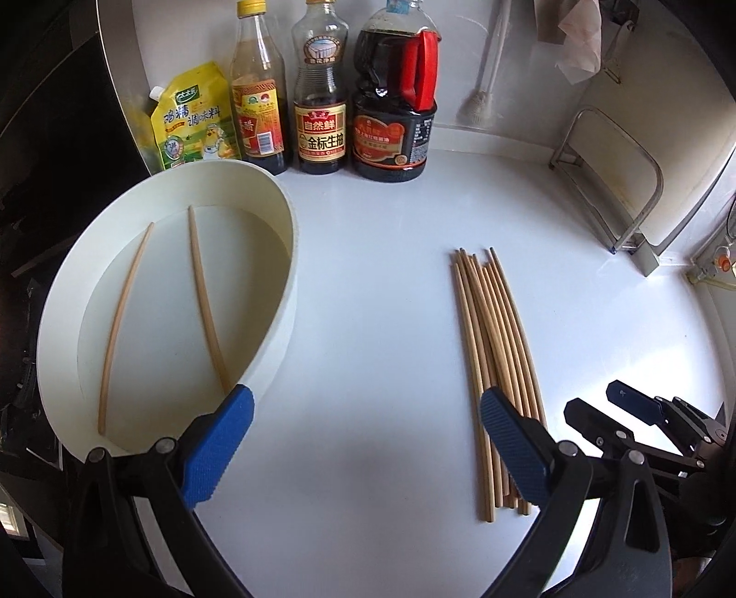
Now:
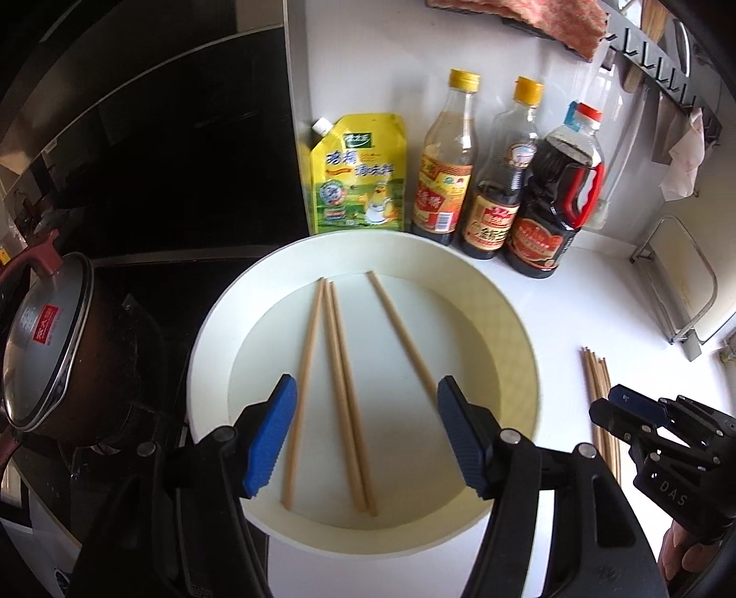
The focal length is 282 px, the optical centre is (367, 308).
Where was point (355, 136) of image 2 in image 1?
[185, 92]
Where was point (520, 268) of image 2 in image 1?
[369, 174]
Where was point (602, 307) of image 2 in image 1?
[496, 208]
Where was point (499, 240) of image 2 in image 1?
[334, 148]
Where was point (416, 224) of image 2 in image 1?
[246, 154]
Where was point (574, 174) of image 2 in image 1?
[399, 53]
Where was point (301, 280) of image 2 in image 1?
[134, 231]
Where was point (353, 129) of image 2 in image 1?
[182, 87]
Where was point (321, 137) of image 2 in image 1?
[157, 102]
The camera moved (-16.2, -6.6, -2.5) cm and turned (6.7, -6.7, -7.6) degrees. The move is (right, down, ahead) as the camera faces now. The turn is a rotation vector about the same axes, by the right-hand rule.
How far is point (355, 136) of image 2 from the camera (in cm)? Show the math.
Match in image 1: (185, 92)
Lens distortion: too large to triangulate
Estimated depth ≈ 31.8 cm
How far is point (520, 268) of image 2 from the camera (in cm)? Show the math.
Match in image 1: (369, 174)
Lens distortion: too large to triangulate
Estimated depth ≈ 36.7 cm
